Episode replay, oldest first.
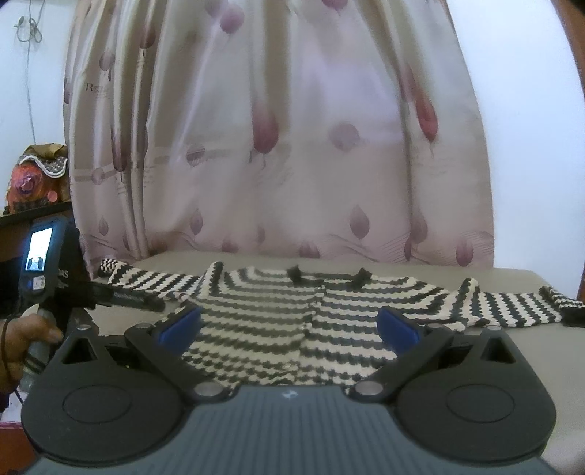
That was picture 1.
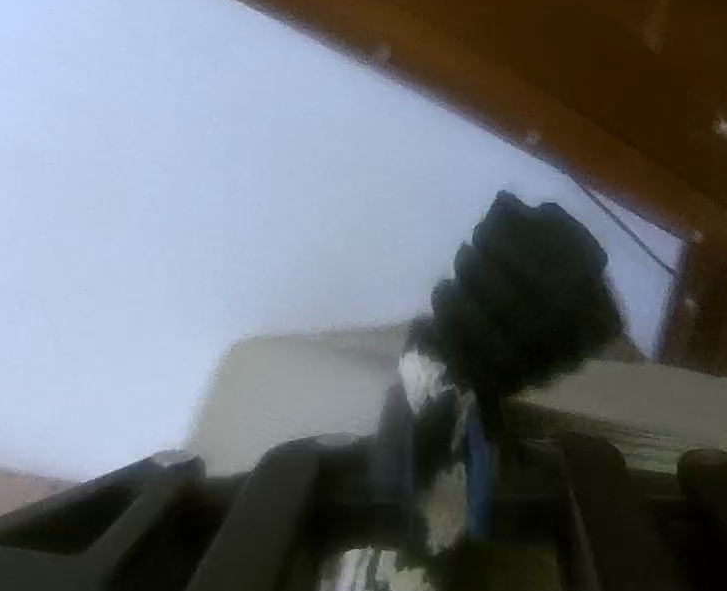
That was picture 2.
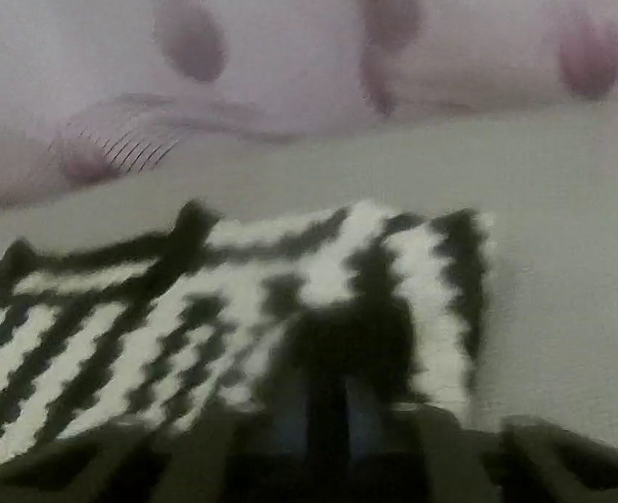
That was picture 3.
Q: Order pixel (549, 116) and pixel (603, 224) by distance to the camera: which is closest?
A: Pixel (603, 224)
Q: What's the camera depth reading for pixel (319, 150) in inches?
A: 14.3 inches
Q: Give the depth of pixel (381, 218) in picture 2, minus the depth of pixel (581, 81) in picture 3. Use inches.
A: 9.6 inches
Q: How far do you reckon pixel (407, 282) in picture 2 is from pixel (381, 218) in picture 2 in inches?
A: 2.2 inches
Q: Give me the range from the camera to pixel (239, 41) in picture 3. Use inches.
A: 15.2 inches
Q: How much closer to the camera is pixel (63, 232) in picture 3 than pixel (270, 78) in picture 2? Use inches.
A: 7.1 inches
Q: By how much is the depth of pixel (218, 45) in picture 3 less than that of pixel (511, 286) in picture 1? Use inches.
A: 3.0 inches
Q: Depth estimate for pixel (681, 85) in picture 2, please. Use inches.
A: 28.9 inches
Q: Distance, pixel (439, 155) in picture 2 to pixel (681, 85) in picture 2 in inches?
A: 12.8 inches
